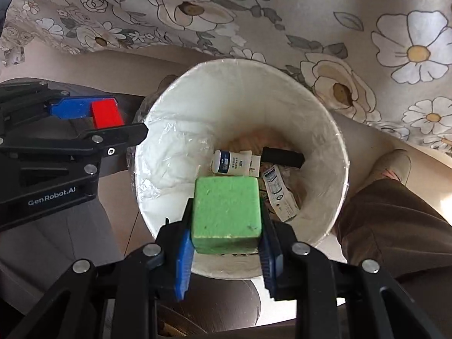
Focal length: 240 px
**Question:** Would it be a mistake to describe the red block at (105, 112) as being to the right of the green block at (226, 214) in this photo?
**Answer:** yes

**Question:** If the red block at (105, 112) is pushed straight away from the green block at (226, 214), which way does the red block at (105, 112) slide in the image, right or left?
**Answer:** left

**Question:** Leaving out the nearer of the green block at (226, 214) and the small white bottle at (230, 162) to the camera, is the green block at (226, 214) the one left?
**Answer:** no

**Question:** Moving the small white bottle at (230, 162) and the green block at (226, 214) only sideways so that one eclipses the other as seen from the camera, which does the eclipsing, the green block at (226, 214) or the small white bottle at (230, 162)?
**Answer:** the green block

